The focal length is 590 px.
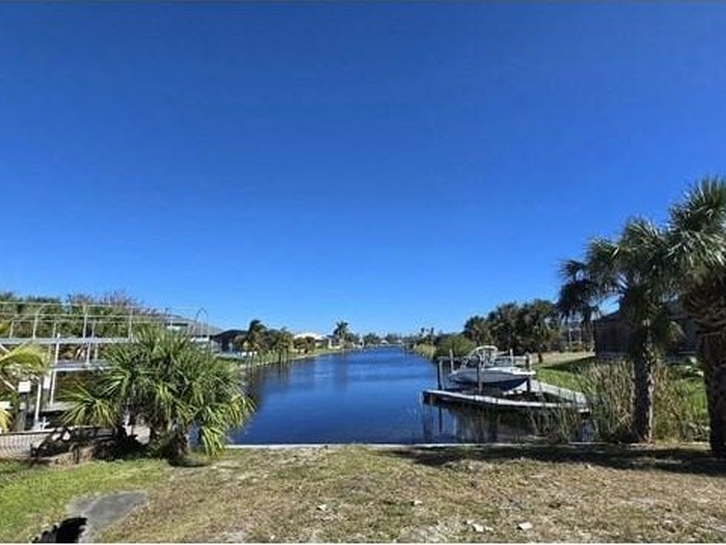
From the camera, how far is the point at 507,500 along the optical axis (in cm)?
663

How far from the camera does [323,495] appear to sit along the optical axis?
278 inches

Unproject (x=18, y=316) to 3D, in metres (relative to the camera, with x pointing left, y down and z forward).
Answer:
(8.07, 1.03, 14.25)

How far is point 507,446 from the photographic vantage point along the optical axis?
36.9ft

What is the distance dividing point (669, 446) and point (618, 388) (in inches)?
79.1

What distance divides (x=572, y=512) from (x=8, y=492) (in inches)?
259

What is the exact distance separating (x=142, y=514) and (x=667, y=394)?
417 inches

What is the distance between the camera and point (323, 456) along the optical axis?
978 centimetres

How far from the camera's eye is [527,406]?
2162 cm

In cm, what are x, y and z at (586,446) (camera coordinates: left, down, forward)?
(-426, 331, 1105)

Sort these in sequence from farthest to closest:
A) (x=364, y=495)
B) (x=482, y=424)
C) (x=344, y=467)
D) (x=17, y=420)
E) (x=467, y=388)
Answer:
1. (x=467, y=388)
2. (x=482, y=424)
3. (x=17, y=420)
4. (x=344, y=467)
5. (x=364, y=495)

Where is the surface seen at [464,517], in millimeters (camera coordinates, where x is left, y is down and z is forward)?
(-1045, 2520, 6037)

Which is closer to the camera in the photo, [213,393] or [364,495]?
[364,495]

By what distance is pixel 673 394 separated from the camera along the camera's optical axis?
490 inches

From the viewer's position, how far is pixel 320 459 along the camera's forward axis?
9.49 metres

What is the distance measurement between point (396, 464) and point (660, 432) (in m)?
6.50

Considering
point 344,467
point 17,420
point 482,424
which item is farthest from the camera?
point 482,424

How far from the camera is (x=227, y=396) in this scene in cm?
1041

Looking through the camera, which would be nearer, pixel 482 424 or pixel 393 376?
pixel 482 424

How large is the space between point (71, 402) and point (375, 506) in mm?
5980

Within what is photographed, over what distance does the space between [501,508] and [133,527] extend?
3.86m

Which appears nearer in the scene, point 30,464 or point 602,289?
point 30,464

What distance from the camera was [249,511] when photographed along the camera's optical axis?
6515 mm
